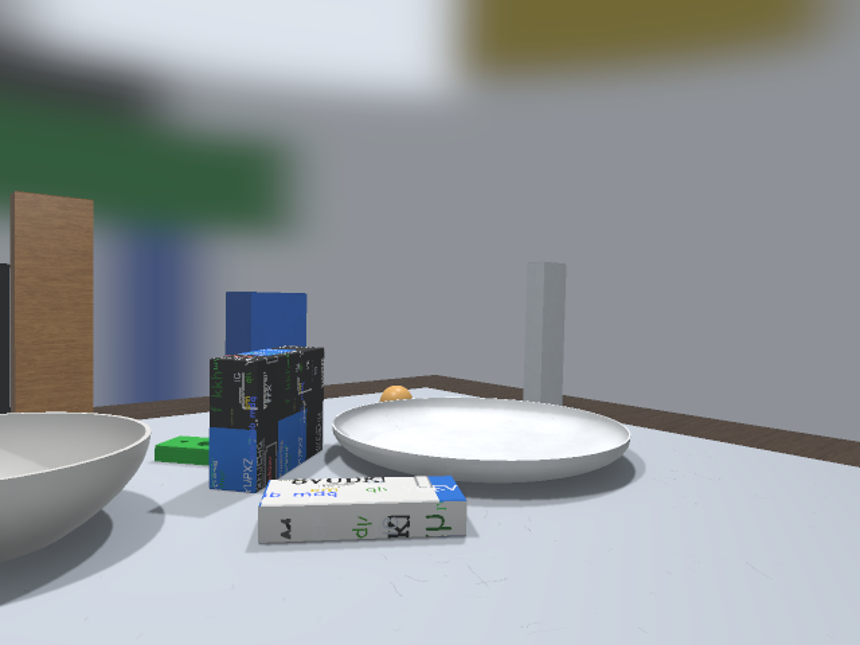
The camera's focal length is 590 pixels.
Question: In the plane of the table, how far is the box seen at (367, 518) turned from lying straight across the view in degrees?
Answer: 8

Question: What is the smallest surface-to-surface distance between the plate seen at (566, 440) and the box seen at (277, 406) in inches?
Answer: 0.3

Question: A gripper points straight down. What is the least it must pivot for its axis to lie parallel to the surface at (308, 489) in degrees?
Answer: 90

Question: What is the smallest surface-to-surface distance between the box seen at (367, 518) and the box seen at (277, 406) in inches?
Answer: 1.6

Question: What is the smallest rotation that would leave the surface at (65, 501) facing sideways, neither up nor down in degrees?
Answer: 29

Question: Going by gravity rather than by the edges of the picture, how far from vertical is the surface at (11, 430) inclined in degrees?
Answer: 18

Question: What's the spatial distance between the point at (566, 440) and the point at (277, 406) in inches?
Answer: 11.2

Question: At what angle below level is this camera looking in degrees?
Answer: 2

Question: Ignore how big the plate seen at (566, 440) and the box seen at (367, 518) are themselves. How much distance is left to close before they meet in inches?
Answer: 0.8

